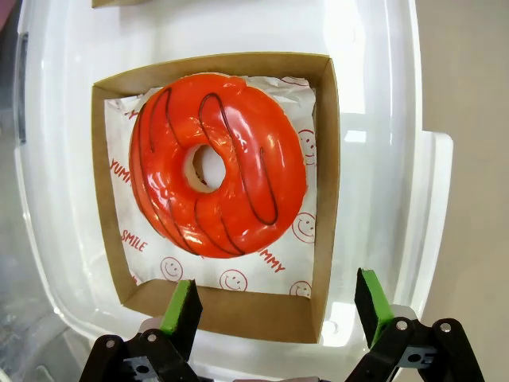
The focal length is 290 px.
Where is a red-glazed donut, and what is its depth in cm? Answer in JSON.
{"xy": [211, 109], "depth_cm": 11.8}
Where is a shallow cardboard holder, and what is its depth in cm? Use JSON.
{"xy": [260, 316], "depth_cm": 16.4}
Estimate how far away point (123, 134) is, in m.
0.156
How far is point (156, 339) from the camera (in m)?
0.090
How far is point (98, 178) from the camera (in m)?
0.153
